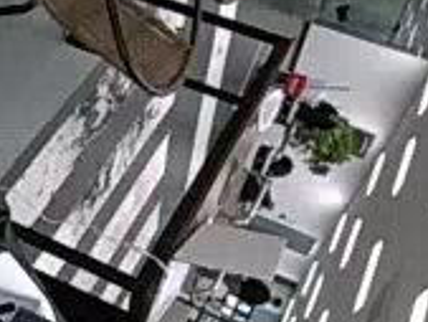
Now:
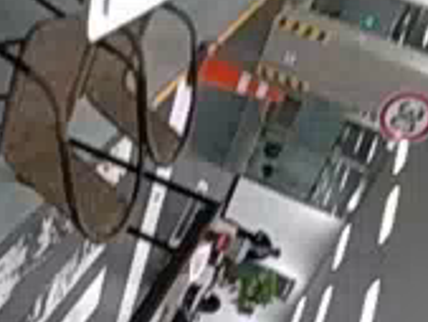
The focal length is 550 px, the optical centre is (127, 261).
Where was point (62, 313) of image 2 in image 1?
[128, 183]
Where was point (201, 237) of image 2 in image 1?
[272, 79]
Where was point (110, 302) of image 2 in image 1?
[176, 170]
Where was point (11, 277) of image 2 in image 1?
[72, 148]
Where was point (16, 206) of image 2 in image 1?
[68, 72]
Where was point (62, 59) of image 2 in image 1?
out of view
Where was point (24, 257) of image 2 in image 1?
[82, 127]
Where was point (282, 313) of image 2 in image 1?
[360, 170]
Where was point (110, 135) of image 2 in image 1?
out of view
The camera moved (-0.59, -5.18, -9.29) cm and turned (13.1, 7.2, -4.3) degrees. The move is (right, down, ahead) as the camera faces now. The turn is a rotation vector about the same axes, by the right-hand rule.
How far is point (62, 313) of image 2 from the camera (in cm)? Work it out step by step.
In image 1: (128, 183)
Lens distortion: small
Corrected for the turn = (128, 183) rotated by (-13.1, -7.2, 4.3) degrees = (60, 307)
Disparity in y = 307 - 313 = -6 px, too small to triangulate
Estimated depth ≈ 430.9 cm
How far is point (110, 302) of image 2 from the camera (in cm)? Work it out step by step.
In image 1: (176, 170)
Lens distortion: small
Corrected for the turn = (176, 170) rotated by (-13.1, -7.2, 4.3) degrees = (108, 298)
Disparity in y = 298 - 302 = -4 px, too small to triangulate
Estimated depth ≈ 578.4 cm
